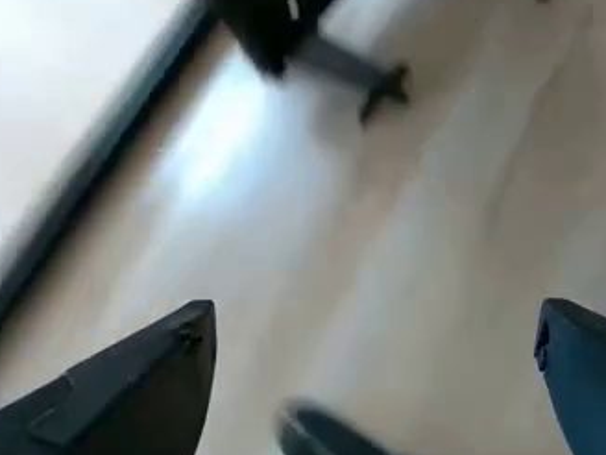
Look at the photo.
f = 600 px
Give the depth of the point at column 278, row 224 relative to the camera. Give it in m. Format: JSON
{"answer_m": 0.295}
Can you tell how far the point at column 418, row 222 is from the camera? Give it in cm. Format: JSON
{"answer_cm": 25.8}
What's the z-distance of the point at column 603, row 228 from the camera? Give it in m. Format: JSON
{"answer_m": 0.219}
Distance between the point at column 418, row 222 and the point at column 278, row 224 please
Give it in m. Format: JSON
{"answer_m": 0.072}
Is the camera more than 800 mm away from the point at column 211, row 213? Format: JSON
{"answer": false}
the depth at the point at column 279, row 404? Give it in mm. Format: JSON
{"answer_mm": 248}
